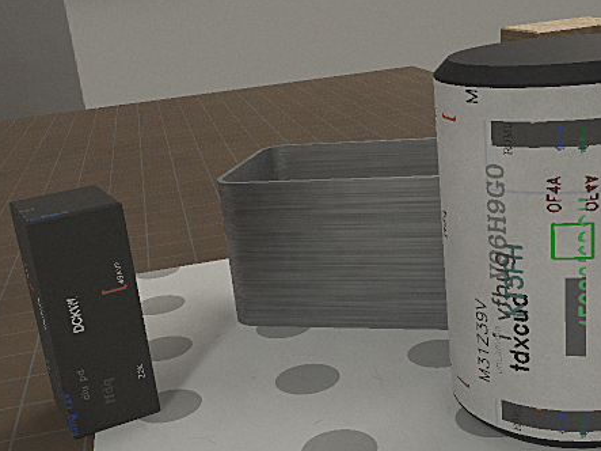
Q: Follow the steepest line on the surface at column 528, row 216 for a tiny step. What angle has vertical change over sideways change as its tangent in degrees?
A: 90°
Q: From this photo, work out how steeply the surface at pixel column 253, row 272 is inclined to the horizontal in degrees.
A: 90°
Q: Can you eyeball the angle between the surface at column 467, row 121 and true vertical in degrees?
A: 0°
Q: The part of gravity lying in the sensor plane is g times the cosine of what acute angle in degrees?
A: 17°
